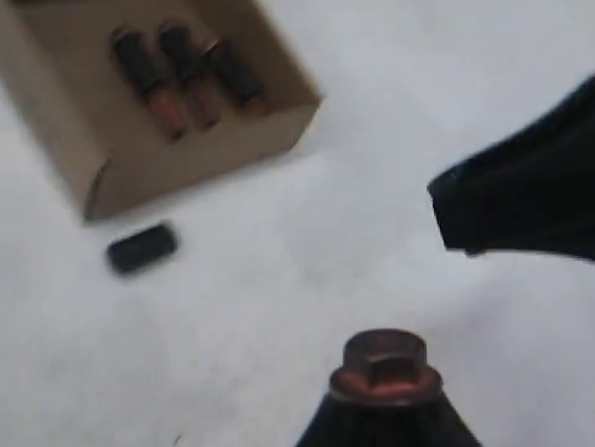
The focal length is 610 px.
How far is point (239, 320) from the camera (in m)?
0.40
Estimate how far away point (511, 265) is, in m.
0.60
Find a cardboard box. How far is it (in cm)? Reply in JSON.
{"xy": [122, 163], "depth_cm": 35.7}
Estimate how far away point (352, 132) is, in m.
0.58
